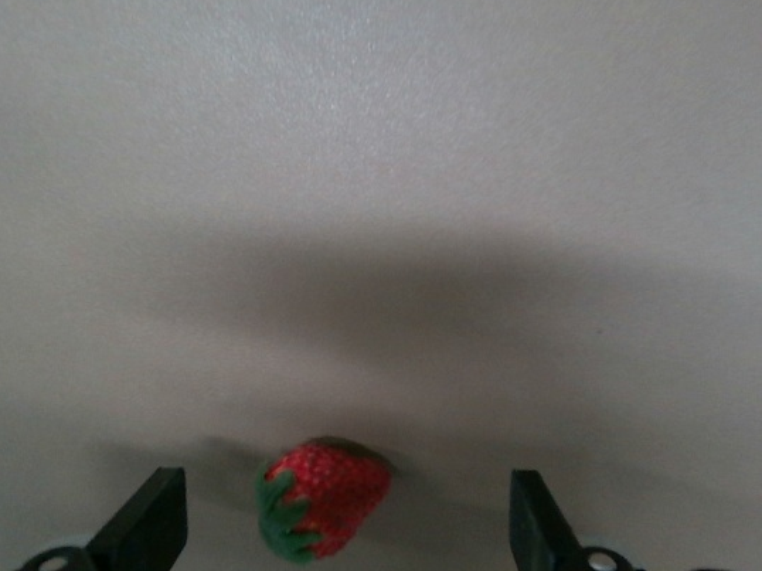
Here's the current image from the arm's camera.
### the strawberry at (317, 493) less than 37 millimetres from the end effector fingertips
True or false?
True

